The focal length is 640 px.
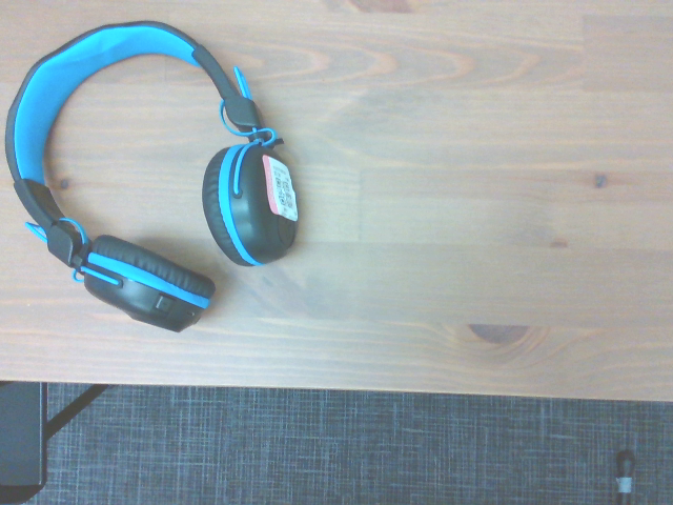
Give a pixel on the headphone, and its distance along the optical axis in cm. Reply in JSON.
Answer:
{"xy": [237, 210], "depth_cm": 32.0}

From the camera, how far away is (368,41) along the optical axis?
1.237ft

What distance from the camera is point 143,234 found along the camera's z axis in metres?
0.376

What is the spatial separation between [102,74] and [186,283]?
5.67 inches

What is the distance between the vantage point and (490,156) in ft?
1.222

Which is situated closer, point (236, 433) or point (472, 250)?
point (472, 250)

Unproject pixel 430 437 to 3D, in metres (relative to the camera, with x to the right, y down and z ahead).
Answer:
(0.140, 0.272, 0.949)

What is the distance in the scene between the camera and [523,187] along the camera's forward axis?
0.371 meters

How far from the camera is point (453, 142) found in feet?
1.225

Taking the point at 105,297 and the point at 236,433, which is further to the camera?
the point at 236,433

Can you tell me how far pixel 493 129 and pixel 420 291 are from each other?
10.4cm

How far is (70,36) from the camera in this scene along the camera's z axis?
380 mm

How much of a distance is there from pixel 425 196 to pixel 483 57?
88 mm

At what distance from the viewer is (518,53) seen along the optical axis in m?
0.375

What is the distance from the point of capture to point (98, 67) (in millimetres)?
377

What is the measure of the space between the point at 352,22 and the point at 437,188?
0.362 feet

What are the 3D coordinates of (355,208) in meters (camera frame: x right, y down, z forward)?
(0.012, -0.027, 0.373)

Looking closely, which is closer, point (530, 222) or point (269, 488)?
point (530, 222)
